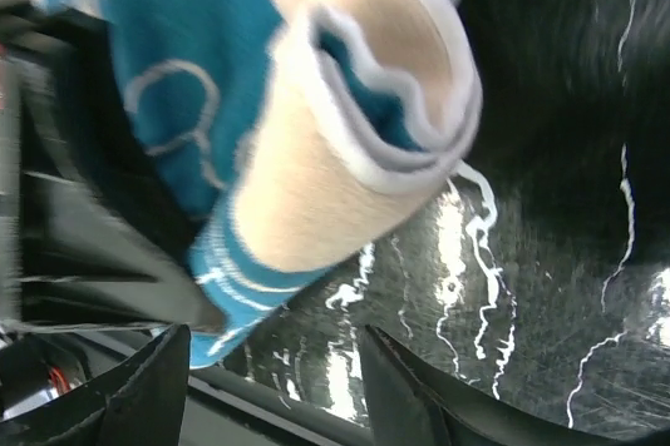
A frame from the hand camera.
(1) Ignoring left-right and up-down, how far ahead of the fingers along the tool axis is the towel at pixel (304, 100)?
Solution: Still 0.022 meters.
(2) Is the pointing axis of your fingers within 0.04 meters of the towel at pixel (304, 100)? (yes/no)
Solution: no
